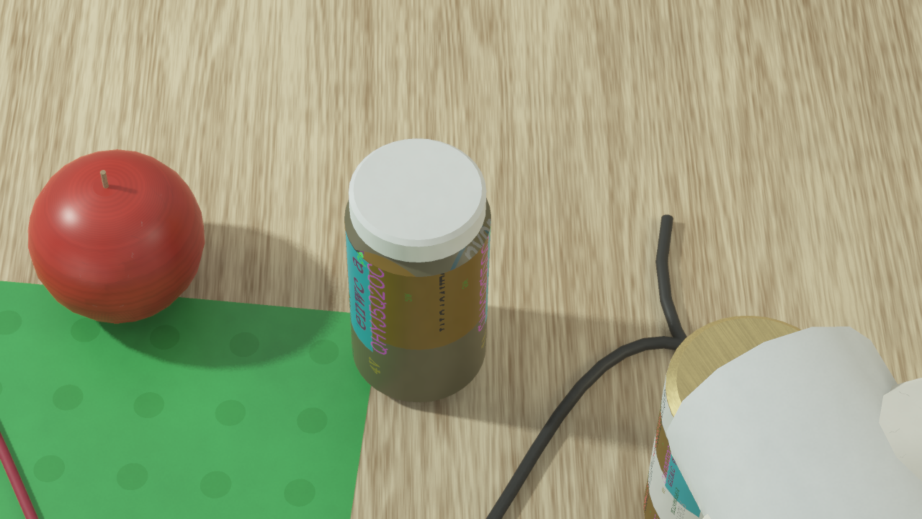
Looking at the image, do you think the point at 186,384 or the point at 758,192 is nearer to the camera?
the point at 186,384

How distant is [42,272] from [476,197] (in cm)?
21.6

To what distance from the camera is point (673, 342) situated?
36.26 inches

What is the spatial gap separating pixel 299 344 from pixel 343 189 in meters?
0.096

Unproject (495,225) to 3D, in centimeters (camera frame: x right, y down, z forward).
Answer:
(1.7, -1.7, 96.9)

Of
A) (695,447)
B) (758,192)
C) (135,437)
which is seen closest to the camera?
(695,447)

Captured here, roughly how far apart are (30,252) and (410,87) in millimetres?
231

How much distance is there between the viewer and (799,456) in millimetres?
526

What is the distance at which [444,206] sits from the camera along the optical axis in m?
0.815

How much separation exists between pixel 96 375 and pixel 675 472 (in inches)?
11.28

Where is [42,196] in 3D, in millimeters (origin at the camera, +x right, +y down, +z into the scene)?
(-195, -29, 896)

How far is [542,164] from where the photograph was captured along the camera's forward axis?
0.992 m

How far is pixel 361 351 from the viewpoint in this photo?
889mm

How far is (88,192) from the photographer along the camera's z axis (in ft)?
2.893

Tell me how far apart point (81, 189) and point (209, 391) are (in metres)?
0.112

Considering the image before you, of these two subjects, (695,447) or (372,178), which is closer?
(695,447)

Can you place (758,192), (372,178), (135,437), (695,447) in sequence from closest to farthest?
1. (695,447)
2. (372,178)
3. (135,437)
4. (758,192)

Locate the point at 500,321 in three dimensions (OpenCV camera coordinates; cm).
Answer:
(1.9, 3.0, 93.4)

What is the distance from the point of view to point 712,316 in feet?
3.076

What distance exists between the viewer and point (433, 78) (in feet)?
3.367

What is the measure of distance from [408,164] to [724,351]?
0.157 meters

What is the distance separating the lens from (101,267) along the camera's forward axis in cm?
87.5
